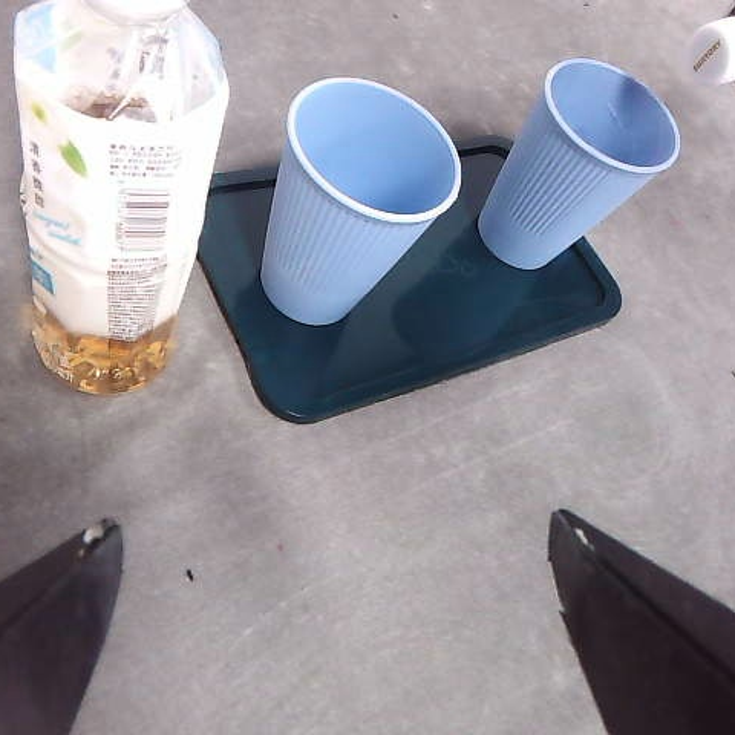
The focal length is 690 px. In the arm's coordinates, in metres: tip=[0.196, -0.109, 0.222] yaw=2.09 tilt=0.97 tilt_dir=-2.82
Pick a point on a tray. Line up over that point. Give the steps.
Tray: at (454, 313)
Where the gripper would land: (211, 704)
Gap right in the picture ≈ 0.121 m
Gap up in the picture ≈ 0.212 m
Picture right, in the arm's axes = (cos(yaw), sin(yaw)) = (cos(2.09), sin(2.09)) = (-0.496, 0.868)
Picture up, in the arm's axes = (-sin(yaw), cos(yaw)) = (-0.868, -0.496)
Move = gap right × picture right + gap up × picture up = 0.121 × (-0.496, 0.868) + 0.212 × (-0.868, -0.496) = (-0.244, 0.000) m
Goal = tip + move = (0.196, -0.109) + (-0.244, 0.000) = (-0.048, -0.109) m
Distance to move = √((-0.244)² + 0.000²) = 0.244 m
Lined up before the move (within 0.02 m)? 0.244 ≥ 0.02, so no
